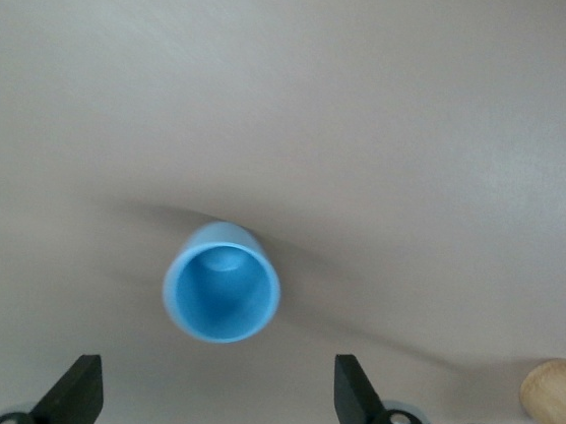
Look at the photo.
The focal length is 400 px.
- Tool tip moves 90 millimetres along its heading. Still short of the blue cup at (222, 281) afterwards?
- yes
